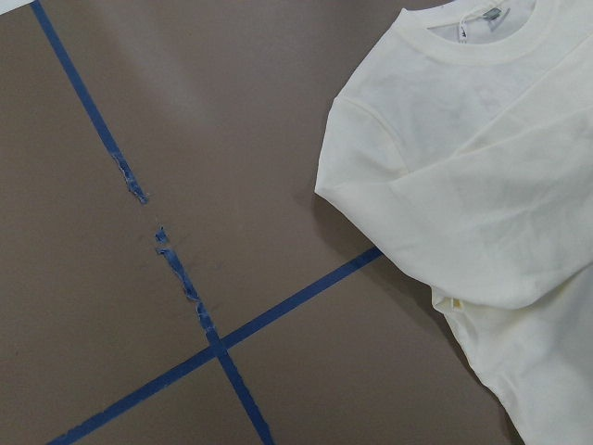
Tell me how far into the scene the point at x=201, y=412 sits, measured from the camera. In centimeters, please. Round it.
34 cm
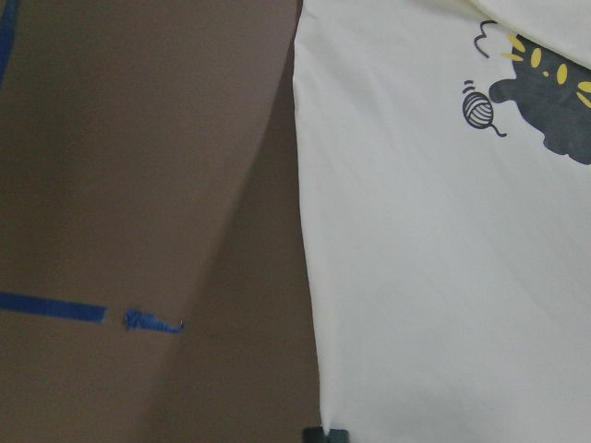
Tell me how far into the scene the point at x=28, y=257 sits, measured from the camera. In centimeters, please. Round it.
25 cm
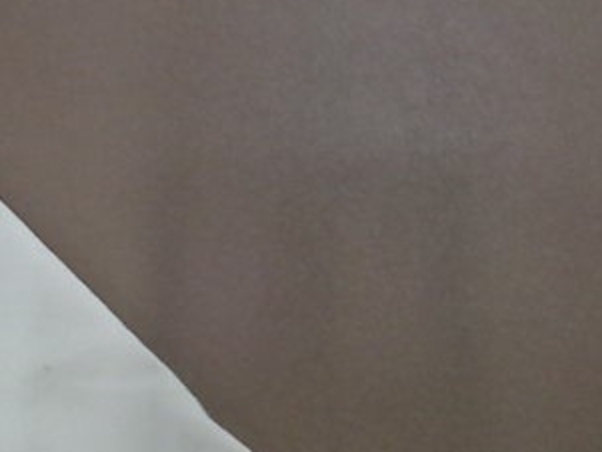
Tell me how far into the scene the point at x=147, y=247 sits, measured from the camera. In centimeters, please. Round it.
24 cm
